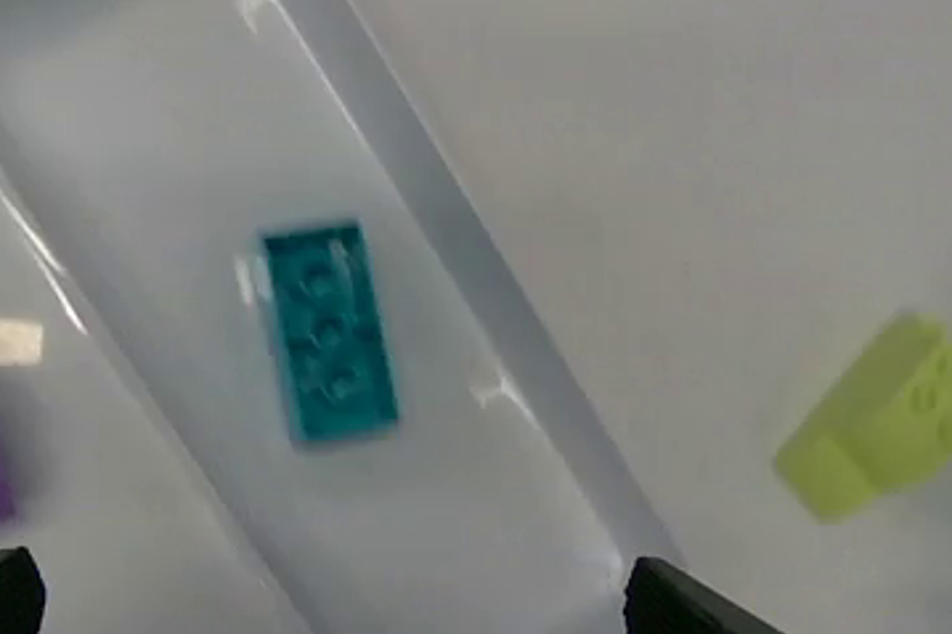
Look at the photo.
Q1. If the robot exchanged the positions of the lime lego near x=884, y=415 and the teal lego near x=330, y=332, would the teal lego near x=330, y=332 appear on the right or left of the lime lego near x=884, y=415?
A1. Right

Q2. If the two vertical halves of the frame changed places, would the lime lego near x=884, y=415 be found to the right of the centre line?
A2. No

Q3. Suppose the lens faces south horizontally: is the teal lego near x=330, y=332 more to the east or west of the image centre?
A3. East

